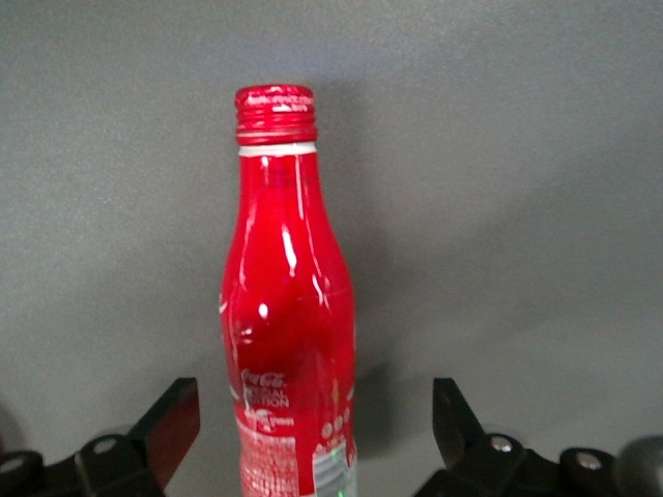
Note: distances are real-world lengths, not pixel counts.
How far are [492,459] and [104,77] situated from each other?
183 millimetres

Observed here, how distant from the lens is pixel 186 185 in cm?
16.5

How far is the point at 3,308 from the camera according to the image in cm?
17.9

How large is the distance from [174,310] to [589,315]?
189 millimetres

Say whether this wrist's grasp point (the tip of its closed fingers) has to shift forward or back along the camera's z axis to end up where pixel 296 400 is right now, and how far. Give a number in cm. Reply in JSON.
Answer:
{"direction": "back", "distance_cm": 2.0}

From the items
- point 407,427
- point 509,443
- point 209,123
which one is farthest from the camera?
point 407,427

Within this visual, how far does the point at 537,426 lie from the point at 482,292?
79 millimetres

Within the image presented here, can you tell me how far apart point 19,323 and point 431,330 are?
0.620ft

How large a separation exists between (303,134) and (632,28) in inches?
5.22

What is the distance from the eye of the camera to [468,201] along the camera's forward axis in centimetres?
16.7

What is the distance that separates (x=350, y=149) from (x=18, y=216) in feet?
0.476

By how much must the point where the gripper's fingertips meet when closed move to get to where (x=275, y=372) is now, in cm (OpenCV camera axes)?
(-1.0, -1.3, -2.3)

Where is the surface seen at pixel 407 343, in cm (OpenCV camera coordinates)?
(3.3, 4.3, 18.4)

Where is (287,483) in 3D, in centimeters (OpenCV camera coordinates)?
(-1.7, 8.4, 14.2)

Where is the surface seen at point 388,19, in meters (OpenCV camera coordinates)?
(0.020, -0.086, 0.149)

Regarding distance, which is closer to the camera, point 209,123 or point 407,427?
point 209,123

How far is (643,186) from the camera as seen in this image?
0.542 feet

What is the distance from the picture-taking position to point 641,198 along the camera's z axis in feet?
0.547

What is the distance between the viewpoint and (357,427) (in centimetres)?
19.7

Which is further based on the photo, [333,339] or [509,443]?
[333,339]

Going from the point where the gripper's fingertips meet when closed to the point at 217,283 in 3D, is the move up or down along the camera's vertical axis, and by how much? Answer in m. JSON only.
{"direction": "up", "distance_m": 0.038}

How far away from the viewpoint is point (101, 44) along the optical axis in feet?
0.498

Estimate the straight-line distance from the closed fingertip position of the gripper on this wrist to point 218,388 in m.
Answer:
0.060

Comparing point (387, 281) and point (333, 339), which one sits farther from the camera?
point (387, 281)

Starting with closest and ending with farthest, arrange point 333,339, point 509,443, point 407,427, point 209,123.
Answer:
point 509,443 < point 333,339 < point 209,123 < point 407,427

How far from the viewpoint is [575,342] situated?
184 mm

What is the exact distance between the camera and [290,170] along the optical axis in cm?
12.9
